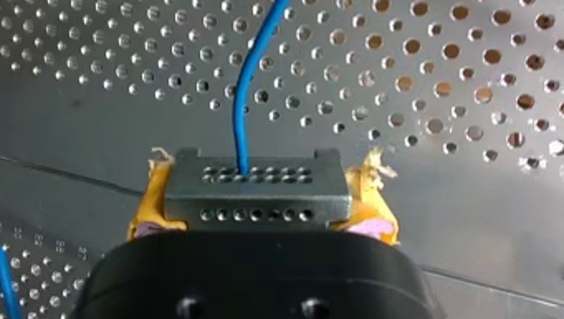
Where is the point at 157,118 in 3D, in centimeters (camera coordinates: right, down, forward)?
(-8.4, -2.8, 32.9)

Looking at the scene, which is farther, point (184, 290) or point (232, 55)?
point (232, 55)

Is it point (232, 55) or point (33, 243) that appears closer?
point (232, 55)

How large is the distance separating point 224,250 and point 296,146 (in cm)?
22.2

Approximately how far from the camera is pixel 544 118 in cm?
26.2

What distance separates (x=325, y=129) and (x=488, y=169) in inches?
3.60

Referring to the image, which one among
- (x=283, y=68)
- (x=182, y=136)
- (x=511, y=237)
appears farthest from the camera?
(x=182, y=136)

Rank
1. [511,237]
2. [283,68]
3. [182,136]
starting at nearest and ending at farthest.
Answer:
1. [511,237]
2. [283,68]
3. [182,136]

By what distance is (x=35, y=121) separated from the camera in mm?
357

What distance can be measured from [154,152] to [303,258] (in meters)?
0.267

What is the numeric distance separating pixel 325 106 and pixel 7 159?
25.0 centimetres

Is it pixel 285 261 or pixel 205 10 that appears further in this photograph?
pixel 205 10

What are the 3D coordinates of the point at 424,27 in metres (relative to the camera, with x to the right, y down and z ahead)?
(0.077, -0.072, 0.272)

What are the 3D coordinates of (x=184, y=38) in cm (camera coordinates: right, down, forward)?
(-6.3, -7.8, 31.4)

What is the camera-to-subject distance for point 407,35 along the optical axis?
275mm

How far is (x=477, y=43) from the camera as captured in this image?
26.6 centimetres

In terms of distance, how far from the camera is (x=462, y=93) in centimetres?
27.2

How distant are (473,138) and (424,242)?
6.5 centimetres

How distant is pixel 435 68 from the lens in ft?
0.900

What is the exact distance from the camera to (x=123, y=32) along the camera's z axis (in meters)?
0.325

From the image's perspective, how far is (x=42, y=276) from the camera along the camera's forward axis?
37.5cm

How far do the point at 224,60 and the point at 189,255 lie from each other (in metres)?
0.241

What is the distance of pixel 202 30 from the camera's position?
310 mm
